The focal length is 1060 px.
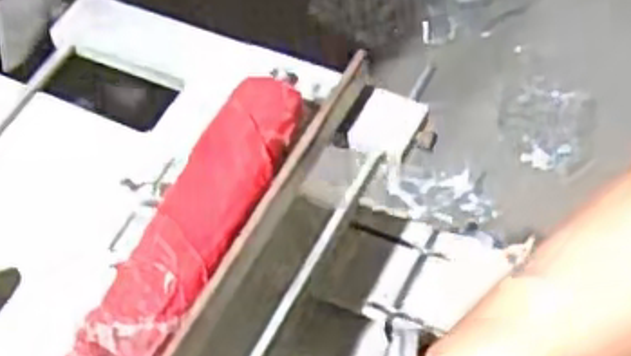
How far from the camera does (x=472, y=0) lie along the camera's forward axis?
1.636 meters

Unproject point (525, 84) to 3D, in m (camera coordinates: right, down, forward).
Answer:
(0.303, -0.135, 1.569)

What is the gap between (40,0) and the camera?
1.571 meters

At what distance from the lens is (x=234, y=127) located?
400 mm

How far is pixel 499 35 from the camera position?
1624 mm

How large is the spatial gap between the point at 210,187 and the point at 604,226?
0.139m

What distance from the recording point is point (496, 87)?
1.553 meters

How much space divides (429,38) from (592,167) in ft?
0.999

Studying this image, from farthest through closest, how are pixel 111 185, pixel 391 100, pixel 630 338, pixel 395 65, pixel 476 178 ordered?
pixel 395 65 > pixel 476 178 > pixel 391 100 > pixel 111 185 > pixel 630 338

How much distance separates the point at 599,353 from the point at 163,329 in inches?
5.57

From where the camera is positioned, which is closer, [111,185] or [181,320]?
[181,320]

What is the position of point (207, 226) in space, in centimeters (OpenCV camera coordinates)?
(-3.9, 1.7, 37.8)

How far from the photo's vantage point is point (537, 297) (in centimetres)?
33.2

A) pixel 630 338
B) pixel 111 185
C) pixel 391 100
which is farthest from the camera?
pixel 391 100

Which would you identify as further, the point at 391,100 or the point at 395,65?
the point at 395,65

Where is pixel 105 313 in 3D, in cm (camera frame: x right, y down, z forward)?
(-7.1, 4.6, 35.8)

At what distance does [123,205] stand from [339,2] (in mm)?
1235

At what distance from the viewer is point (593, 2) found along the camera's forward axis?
1691 mm

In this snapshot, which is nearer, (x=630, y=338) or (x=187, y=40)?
(x=630, y=338)

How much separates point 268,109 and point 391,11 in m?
1.243

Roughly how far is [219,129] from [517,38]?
1.288 m

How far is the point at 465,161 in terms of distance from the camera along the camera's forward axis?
1.464 meters

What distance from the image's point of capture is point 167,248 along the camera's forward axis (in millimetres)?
372
